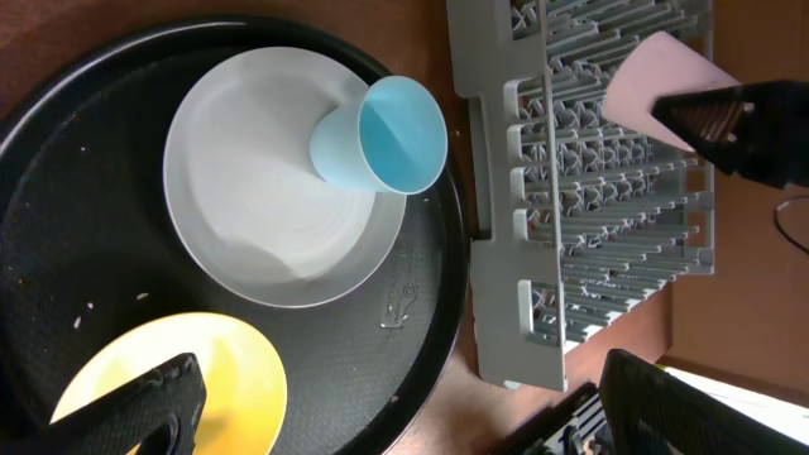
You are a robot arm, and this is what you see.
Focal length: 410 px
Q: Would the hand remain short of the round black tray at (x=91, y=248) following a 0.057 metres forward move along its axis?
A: Yes.
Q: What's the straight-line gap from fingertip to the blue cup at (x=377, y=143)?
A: 0.262 metres.
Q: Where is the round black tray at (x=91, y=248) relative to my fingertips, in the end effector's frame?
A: 0.184 metres left, 0.044 metres down, 0.138 metres forward.
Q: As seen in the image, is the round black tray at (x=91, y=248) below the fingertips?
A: No.
